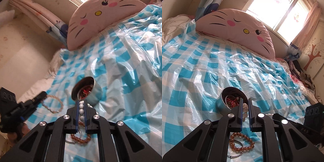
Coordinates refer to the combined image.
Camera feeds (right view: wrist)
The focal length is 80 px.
The image puts pixel [304, 77] at a depth of 104.9 centimeters.
The image puts pixel [270, 101] at a depth of 33.3 centimeters.
The image puts pixel [280, 112] at a depth of 33.8 centimeters.
The image puts pixel [258, 66] at a depth of 66.4 centimeters.
